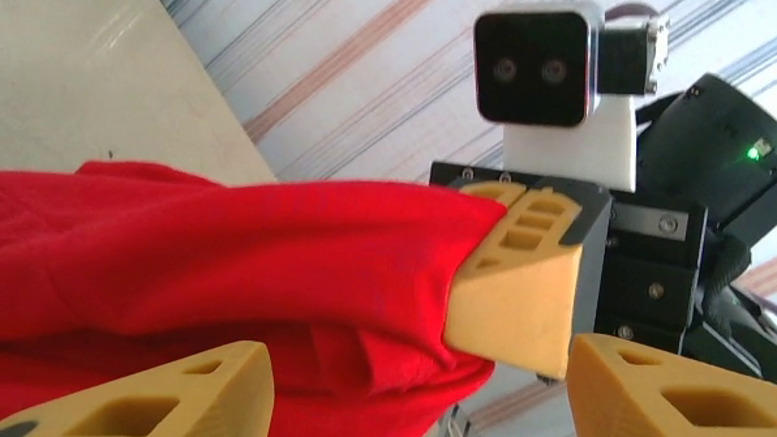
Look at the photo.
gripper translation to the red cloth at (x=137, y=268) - 62 mm to the left, then 4 mm up, then 22 mm forward
